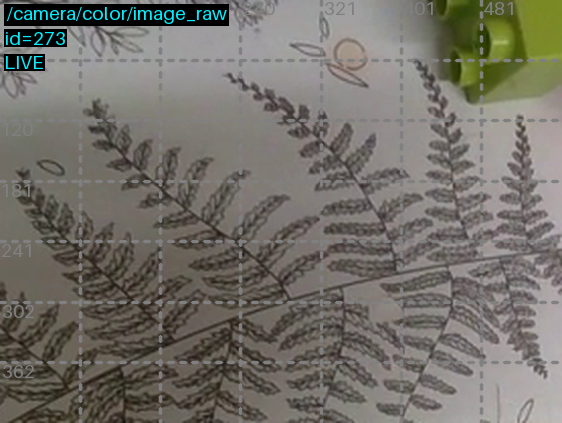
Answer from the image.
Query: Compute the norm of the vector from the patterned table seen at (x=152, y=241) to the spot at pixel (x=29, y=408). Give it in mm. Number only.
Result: 39
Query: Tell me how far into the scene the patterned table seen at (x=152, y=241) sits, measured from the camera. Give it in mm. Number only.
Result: 166
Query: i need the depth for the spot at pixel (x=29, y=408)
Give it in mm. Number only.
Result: 158
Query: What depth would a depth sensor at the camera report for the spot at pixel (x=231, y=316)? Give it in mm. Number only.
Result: 166
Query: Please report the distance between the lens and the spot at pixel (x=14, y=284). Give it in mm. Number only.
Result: 161
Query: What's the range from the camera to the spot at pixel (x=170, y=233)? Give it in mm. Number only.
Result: 167
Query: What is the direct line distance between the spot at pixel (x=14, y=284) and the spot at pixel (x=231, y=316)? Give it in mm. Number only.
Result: 42
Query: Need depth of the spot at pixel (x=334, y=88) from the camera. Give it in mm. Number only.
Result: 177
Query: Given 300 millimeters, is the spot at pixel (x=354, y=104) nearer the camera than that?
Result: yes
